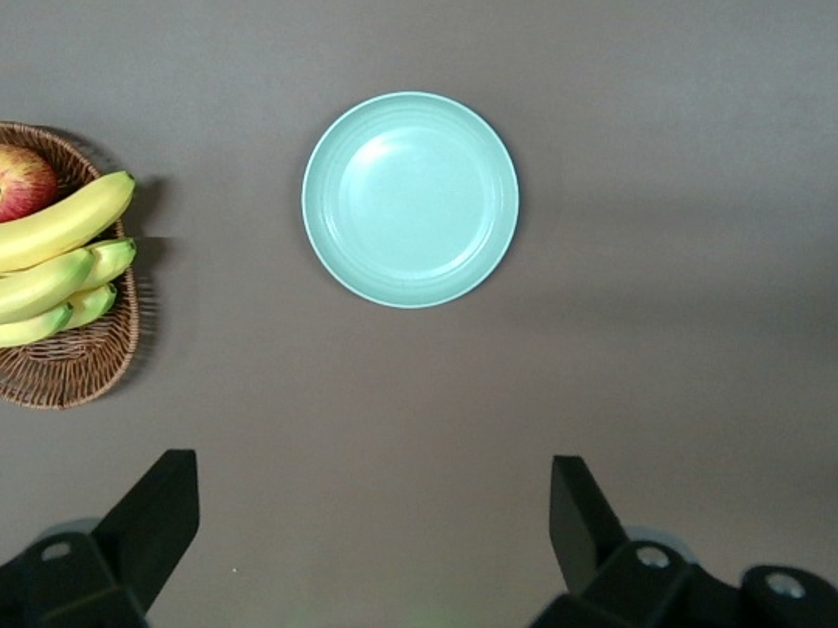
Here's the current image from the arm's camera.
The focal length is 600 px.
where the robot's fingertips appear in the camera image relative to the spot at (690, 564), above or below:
above
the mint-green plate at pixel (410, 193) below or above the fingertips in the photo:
above
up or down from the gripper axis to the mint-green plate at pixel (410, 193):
up
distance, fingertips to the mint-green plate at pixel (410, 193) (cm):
42
